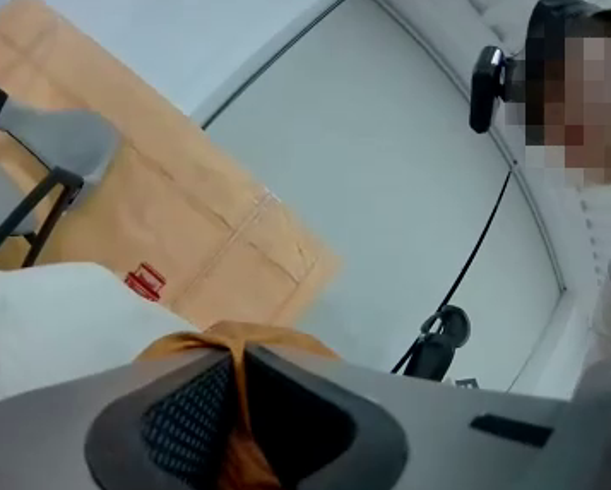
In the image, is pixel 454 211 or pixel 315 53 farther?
pixel 454 211

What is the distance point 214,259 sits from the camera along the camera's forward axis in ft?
2.925

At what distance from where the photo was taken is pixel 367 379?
0.086 meters

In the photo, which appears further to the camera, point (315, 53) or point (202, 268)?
point (315, 53)

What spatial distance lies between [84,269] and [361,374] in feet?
1.381

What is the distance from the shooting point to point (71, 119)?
57.1cm

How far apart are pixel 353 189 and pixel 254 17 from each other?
37.10 inches

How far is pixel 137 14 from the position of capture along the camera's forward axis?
27.14 inches

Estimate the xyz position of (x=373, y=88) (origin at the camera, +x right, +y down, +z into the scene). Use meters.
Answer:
(0.422, -0.860, 1.336)

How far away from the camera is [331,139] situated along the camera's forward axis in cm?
127.0

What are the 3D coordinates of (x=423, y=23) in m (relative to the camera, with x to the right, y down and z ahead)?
(0.858, -1.381, 1.345)

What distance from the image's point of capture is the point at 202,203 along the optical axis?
0.854 metres

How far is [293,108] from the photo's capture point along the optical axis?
1.191 meters

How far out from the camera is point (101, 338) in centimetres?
31.3

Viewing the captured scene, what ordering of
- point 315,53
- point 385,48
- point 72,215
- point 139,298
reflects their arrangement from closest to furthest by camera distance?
point 139,298, point 72,215, point 315,53, point 385,48

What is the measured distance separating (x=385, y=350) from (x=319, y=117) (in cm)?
133.5

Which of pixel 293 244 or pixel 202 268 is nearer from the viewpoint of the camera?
pixel 202 268

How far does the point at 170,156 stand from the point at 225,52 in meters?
0.514

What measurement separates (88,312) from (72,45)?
1082 mm

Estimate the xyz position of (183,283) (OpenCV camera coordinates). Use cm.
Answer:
(-42.7, 14.6, 85.5)

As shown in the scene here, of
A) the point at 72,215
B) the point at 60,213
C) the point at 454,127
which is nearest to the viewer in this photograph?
the point at 60,213

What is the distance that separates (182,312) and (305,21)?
152.0 cm

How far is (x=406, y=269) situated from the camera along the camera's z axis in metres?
1.495
